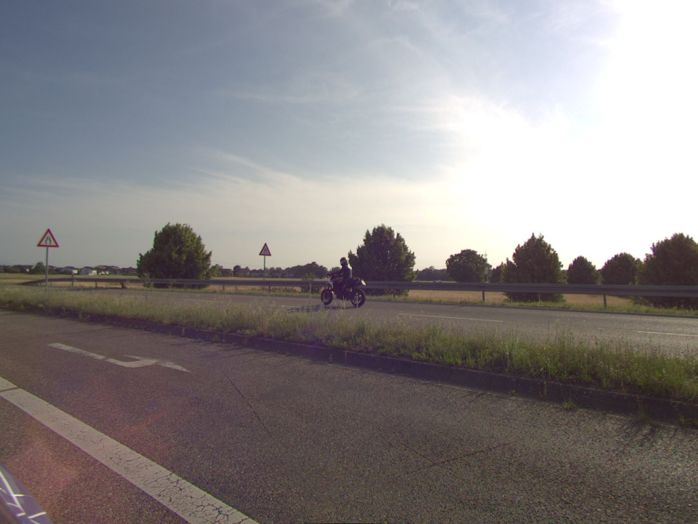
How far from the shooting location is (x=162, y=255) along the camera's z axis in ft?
113

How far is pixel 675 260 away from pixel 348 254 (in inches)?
1068

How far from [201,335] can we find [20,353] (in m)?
3.21

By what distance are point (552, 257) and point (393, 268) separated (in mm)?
11898

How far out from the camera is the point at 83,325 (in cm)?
1210

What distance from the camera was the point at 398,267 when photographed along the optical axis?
3052cm

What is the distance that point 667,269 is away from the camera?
3569 centimetres

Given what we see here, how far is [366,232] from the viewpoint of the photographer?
32.1 meters

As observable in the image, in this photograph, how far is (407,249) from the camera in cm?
3232

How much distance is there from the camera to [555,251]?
1275 inches

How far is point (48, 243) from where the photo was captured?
1727 centimetres

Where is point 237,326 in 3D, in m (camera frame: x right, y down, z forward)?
(-2.36, 1.32, 9.20)

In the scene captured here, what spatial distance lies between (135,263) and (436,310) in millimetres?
29856

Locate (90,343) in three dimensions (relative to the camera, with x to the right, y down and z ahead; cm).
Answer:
(-527, 162, 884)

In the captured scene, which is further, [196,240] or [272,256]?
[196,240]

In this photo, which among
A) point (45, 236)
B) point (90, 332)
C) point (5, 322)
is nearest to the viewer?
point (90, 332)

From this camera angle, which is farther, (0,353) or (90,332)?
(90,332)

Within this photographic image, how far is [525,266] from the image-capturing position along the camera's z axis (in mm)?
31859

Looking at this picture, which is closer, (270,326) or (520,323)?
(270,326)

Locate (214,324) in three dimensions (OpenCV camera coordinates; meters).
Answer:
(-2.99, 1.34, 9.66)

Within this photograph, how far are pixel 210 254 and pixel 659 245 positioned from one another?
3792 centimetres

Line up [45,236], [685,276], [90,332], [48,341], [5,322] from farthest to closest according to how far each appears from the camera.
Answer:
[685,276]
[45,236]
[5,322]
[90,332]
[48,341]

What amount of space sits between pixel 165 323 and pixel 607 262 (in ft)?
277
